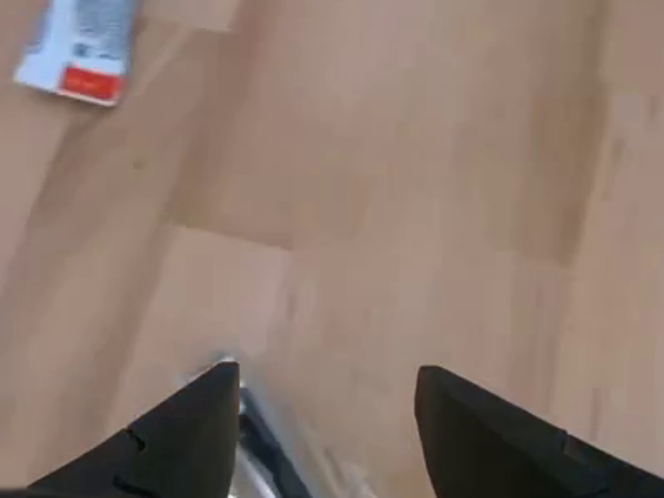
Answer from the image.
### What's the straight-line gap from fingertip to the silvery packet near x=297, y=482?
a) 0.06 m
b) 0.09 m
c) 0.12 m
a)

